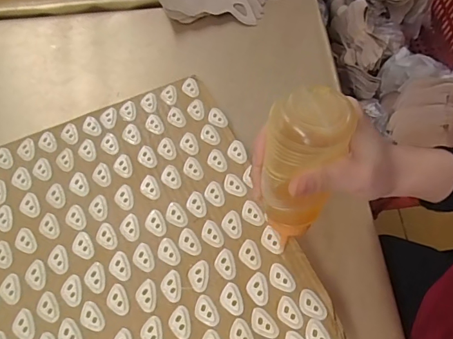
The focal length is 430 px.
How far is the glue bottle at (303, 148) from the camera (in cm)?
28.5
